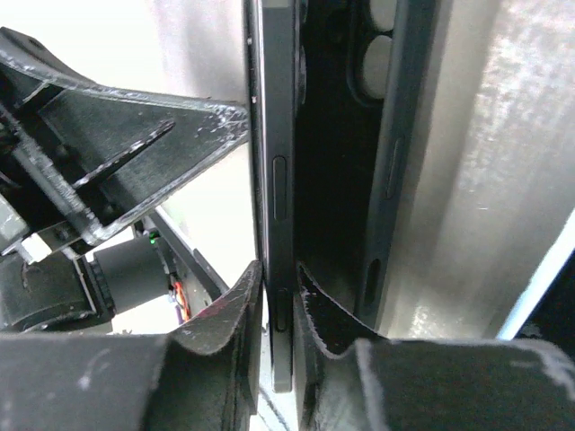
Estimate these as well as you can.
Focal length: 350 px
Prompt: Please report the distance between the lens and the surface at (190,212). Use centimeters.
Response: 28.0 centimeters

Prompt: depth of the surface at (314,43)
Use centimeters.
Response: 11.6 centimeters

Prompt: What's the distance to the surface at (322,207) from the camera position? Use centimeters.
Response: 14.1 centimeters

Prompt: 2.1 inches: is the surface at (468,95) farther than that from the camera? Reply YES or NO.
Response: YES

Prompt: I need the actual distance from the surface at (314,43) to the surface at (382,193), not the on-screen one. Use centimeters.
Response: 5.5 centimeters

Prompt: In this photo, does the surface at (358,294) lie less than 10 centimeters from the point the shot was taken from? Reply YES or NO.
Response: NO

